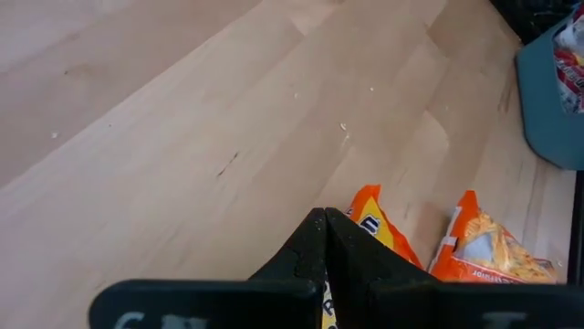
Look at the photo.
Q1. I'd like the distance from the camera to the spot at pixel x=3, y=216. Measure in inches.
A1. 5.7 inches.

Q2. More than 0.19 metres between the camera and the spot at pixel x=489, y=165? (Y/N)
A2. Y.

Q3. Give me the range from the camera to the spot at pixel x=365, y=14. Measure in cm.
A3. 31.4 centimetres.

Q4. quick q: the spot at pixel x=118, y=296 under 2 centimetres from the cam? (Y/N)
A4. N.

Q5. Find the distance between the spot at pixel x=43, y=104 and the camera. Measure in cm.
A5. 16.3 centimetres.

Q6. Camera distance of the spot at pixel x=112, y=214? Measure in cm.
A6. 16.5 centimetres.

